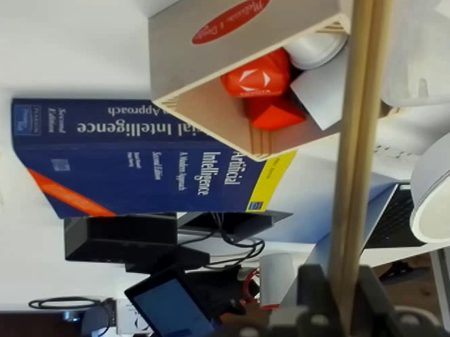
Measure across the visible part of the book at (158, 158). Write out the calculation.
Actual span ≈ 23.8 cm
Opposite edges: (19, 158), (292, 158)
Span in pixels = 292 - 19 = 273 px
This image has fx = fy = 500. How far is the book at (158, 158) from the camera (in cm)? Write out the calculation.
Depth = focal length · actual span / span in pixels = 500 · 23.8 / 273 = 43.6 cm
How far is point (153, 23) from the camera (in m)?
0.324
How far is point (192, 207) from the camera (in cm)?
57.4
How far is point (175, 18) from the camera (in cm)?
31.4
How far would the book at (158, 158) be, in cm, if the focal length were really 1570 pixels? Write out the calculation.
Depth = focal length · actual span / span in pixels = 1570 · 23.8 / 273 = 136.9 cm
